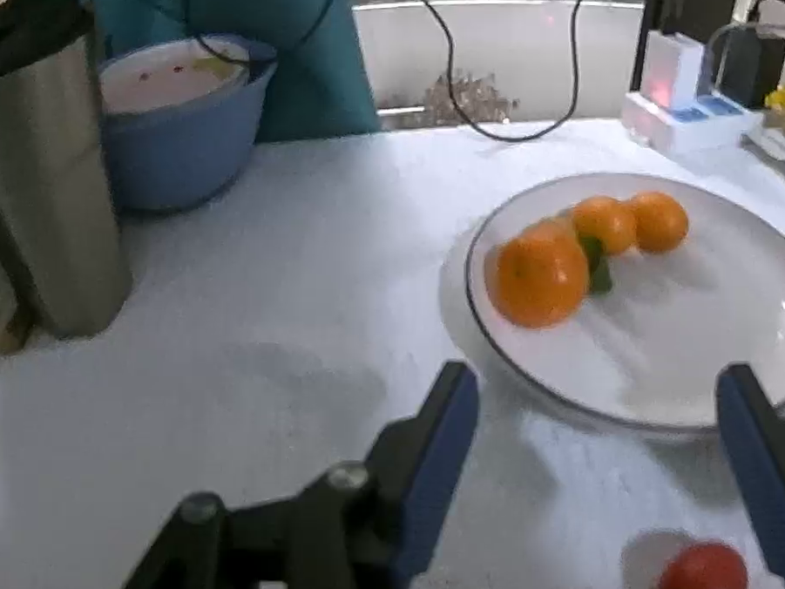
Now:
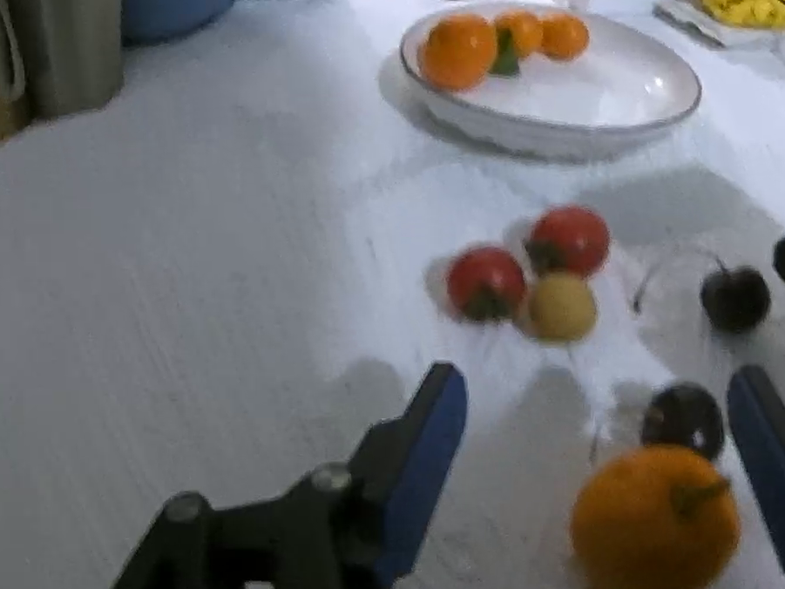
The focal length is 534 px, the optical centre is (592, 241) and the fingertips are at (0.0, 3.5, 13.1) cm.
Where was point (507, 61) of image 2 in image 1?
[598, 277]
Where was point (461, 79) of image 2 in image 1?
[545, 318]
